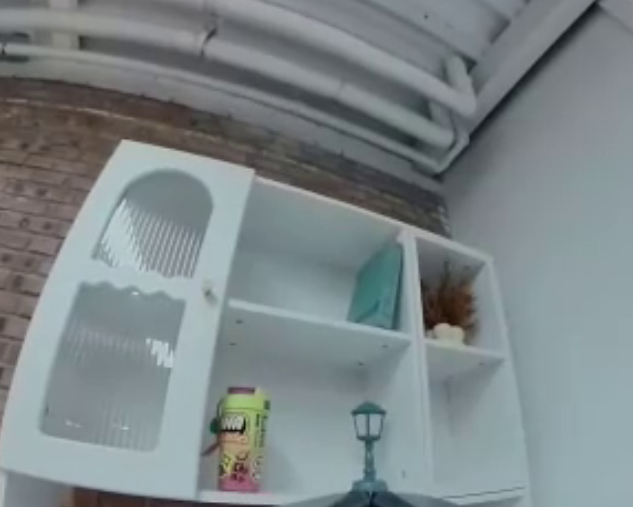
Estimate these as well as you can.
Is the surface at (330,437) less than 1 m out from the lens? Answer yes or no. yes
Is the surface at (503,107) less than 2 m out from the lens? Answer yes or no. yes
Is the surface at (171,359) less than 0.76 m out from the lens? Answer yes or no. yes
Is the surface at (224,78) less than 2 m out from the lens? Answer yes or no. yes
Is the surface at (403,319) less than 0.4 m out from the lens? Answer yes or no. no
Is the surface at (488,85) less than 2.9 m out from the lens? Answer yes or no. yes
